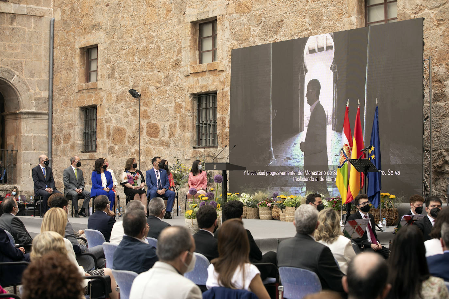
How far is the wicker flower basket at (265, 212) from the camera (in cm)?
1043.0
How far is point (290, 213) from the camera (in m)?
9.750
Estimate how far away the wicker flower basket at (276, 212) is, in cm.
1028.9
